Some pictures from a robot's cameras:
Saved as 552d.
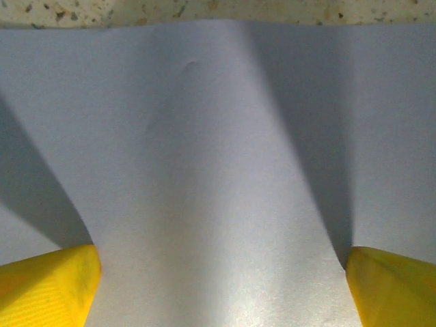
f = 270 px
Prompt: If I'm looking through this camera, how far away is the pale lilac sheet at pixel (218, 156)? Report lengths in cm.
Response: 8.6 centimetres

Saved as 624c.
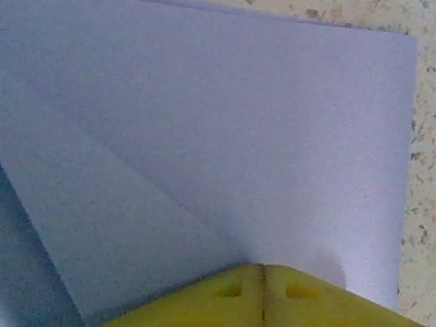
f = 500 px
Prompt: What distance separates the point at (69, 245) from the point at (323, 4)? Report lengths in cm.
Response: 6.4 centimetres

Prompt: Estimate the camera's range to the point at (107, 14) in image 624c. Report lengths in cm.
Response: 7.2 centimetres

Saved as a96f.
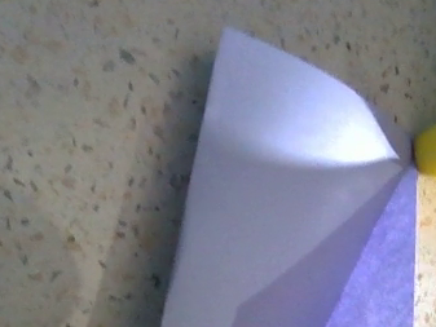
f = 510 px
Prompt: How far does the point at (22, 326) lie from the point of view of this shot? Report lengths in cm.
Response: 11.5 centimetres

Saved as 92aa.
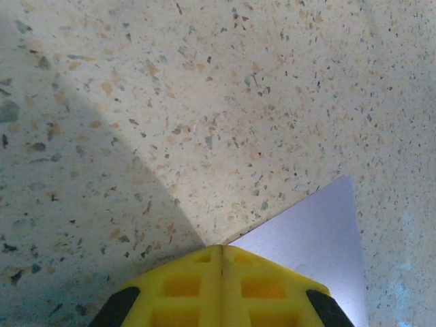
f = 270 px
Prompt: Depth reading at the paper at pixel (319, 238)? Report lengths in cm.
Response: 12.6 centimetres

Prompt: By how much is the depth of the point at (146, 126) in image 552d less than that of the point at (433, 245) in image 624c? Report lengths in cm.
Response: 4.8 centimetres

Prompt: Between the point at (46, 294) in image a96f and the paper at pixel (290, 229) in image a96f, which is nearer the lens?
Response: the point at (46, 294) in image a96f

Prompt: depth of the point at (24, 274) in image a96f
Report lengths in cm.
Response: 11.7 centimetres

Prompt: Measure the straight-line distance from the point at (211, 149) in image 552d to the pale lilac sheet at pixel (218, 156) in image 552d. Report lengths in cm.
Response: 0.3 centimetres

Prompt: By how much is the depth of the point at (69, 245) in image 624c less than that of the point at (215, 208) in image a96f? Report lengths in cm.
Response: 6.6 centimetres

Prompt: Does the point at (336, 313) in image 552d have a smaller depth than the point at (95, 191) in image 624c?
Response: no

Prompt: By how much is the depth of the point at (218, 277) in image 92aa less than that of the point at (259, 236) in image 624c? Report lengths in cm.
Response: 2.7 centimetres

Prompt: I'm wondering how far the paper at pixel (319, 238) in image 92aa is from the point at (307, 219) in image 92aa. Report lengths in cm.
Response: 1.4 centimetres

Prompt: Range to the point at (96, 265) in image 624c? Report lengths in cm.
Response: 7.8 centimetres

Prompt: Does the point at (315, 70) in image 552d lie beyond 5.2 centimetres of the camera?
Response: yes

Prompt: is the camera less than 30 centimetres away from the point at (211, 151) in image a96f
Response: yes

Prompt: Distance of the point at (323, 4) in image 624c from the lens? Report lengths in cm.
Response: 9.6 centimetres

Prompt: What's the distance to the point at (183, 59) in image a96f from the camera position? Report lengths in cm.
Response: 14.6 centimetres

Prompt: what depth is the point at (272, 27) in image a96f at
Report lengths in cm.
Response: 16.4 centimetres

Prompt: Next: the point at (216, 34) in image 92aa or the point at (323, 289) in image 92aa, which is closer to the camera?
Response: the point at (323, 289) in image 92aa

